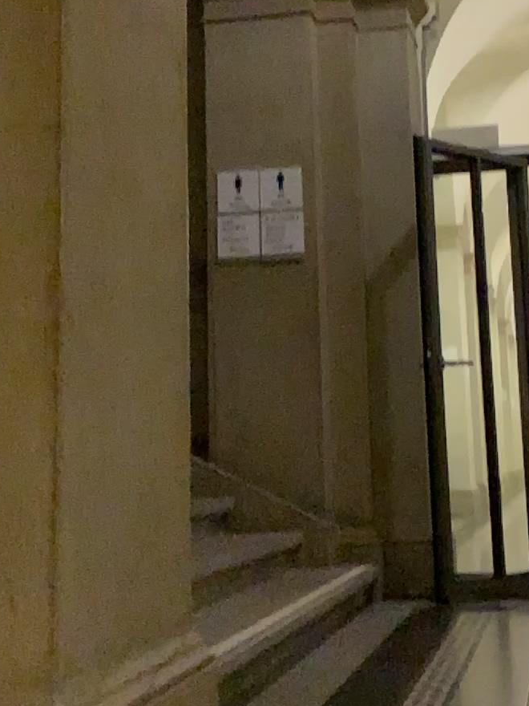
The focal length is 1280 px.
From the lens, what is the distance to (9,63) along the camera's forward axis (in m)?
2.10

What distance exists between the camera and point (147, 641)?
2453 mm

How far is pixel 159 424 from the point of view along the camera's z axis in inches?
101

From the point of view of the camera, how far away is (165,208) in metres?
2.63

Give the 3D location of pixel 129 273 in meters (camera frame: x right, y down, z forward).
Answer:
(-0.26, -0.15, 2.46)

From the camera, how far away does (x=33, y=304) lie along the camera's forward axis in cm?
206

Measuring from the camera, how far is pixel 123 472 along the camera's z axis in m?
2.40

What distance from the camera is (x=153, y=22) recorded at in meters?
2.64

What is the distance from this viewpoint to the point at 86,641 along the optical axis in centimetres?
214

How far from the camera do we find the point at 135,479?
245 centimetres

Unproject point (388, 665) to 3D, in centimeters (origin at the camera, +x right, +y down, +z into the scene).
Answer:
(36, 89, 380)
